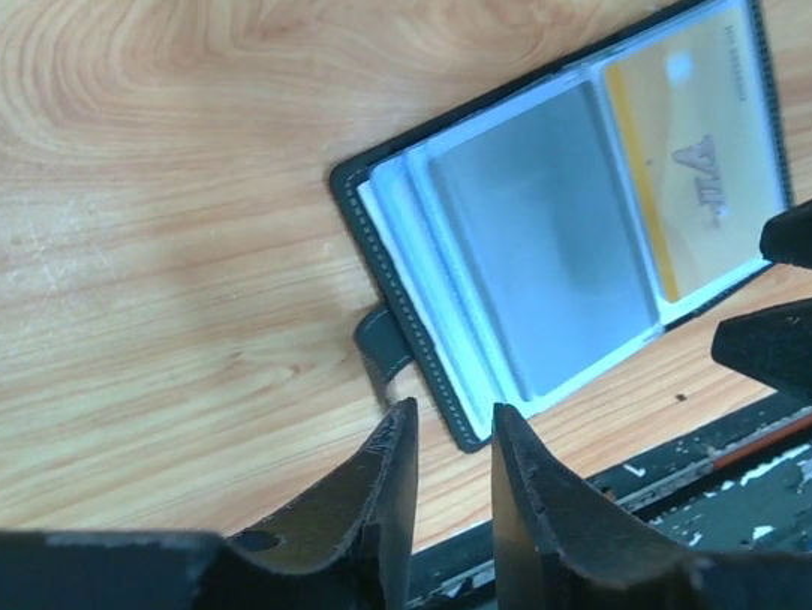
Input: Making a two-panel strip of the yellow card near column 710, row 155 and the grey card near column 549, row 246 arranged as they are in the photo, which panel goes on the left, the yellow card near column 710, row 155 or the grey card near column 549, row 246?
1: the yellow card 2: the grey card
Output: 2
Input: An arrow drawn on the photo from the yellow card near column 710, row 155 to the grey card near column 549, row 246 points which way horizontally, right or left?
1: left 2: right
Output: 1
